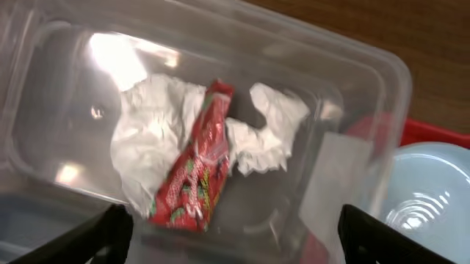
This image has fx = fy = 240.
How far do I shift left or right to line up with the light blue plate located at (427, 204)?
Right 20.0 cm
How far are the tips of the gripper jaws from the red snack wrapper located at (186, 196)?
12.9 cm
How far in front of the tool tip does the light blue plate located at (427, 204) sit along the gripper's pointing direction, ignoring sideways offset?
11.7 cm
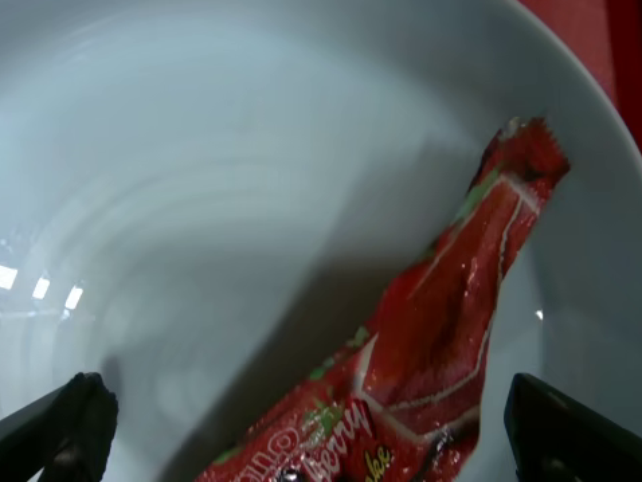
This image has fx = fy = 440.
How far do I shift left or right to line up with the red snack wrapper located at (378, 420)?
Right 1.4 cm
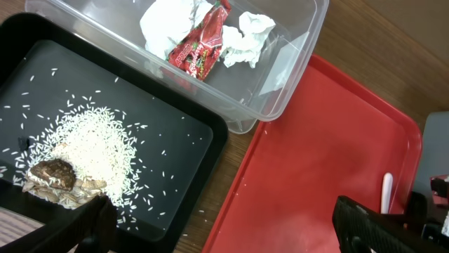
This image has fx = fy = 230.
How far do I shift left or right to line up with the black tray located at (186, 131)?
Left 5.2 cm
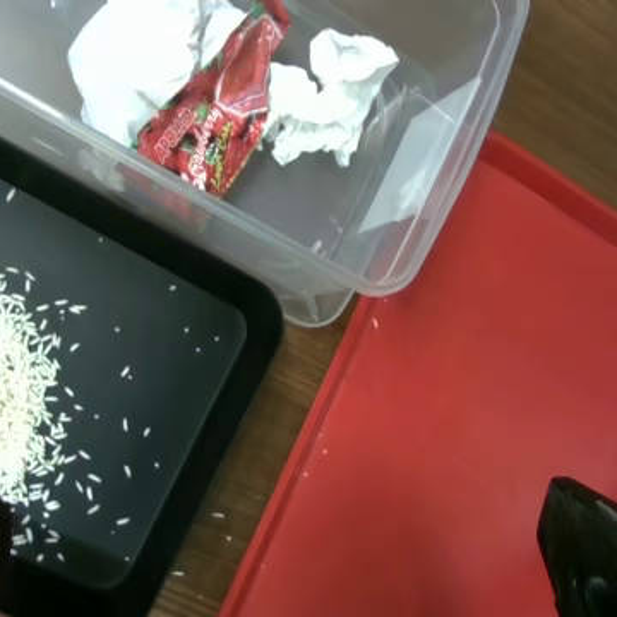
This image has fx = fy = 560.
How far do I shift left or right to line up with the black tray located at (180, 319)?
Left 5.2 cm
